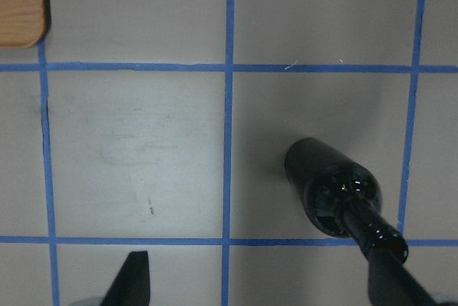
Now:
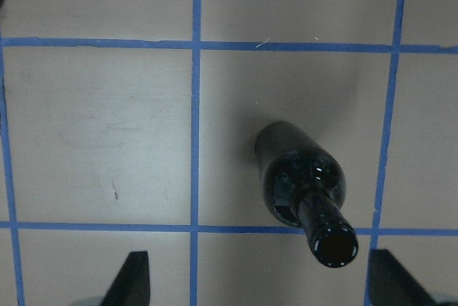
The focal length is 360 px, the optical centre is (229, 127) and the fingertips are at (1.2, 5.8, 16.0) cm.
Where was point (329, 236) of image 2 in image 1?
[382, 242]
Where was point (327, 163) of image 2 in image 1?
[364, 177]
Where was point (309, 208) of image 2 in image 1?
[358, 217]
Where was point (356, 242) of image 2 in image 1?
[405, 247]
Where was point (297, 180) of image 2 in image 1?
[339, 192]
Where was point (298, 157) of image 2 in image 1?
[337, 171]
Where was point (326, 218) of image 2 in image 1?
[375, 226]
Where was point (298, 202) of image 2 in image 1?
[343, 213]
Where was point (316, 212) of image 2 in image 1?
[365, 222]
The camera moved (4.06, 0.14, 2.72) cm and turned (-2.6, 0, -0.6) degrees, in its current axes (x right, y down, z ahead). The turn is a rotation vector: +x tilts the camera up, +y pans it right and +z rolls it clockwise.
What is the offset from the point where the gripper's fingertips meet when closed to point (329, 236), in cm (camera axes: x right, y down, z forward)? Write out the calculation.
Match in image 1: (382, 242)
Lens distortion: small
Corrected for the turn = (382, 242) rotated by (2.6, 0, 0.6) degrees = (379, 226)
Parallax in x = 379 − 329 = 50 px
Pixels from centre = 379 − 229 = 150 px
Depth = (focal length × move right − pixels from centre × move ahead) / parallax = (360 × 4.06 − 150 × 2.72) / 50 = (1461.6 − 408) / 50 = 1053.6 / 50 = 21.1 cm
Right of the camera = (x − centre x) × depth / focal length = (329 − 229) × 21.1 / 360 = 5.9 cm
Down from the camera = (y − centre y) × depth / focal length = (236 − 127) × 21.1 / 360 = 6.4 cm
From the fingertips = (right, down, depth) − fingertips = (5.9, 6.4, 21.1) − (1.2, 5.8, 16.0) = (4.7, 0.6, 5.1) cm
Is that point where the fingertips would close? no
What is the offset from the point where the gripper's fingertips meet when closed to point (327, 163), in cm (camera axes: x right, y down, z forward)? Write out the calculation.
Match in image 1: (364, 177)
Lens distortion: small
Corrected for the turn = (364, 177) rotated by (2.6, 0, 0.6) degrees = (363, 162)
Parallax in x = 363 − 327 = 36 px
Pixels from centre = 363 − 229 = 134 px
Depth = (focal length × move right − pixels from centre × move ahead) / parallax = (360 × 4.06 − 134 × 2.72) / 36 = (1461.6 − 364.48) / 36 = 1097.12 / 36 = 30.5 cm
Right of the camera = (x − centre x) × depth / focal length = (327 − 229) × 30.5 / 360 = 8.3 cm
Down from the camera = (y − centre y) × depth / focal length = (163 − 127) × 30.5 / 360 = 3.0 cm
From the fingertips = (right, down, depth) − fingertips = (8.3, 3.0, 30.5) − (1.2, 5.8, 16.0) = (7.1, -2.8, 14.5) cm
Is that point where the fingertips would close? no
